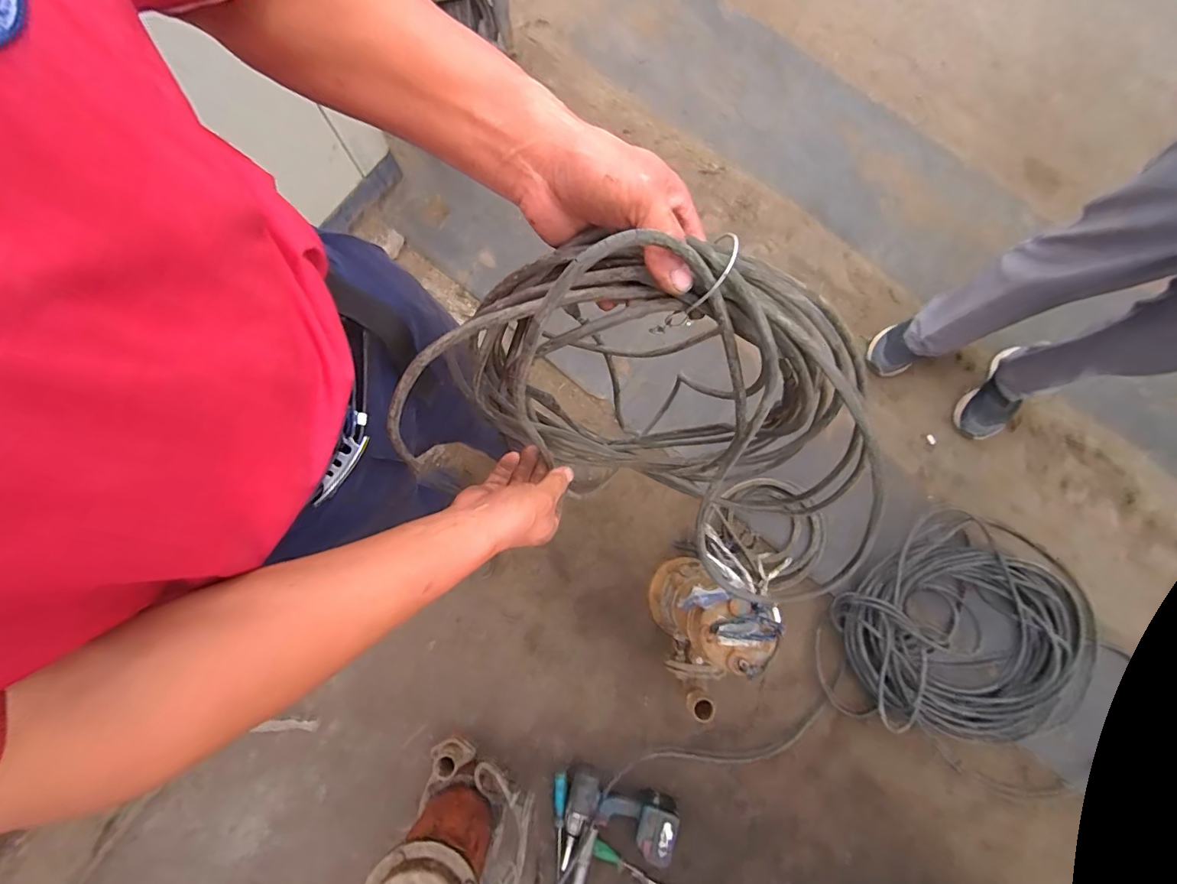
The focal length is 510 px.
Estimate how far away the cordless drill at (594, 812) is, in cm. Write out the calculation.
Edges: (555, 823), (680, 823)
Real size ≈ 27.1 cm
Size in pixels = 680 − 555 = 125 px
Distance from the camera = focal length × real size / size in pixels = 510 × 27.1 / 125 = 110.6 cm
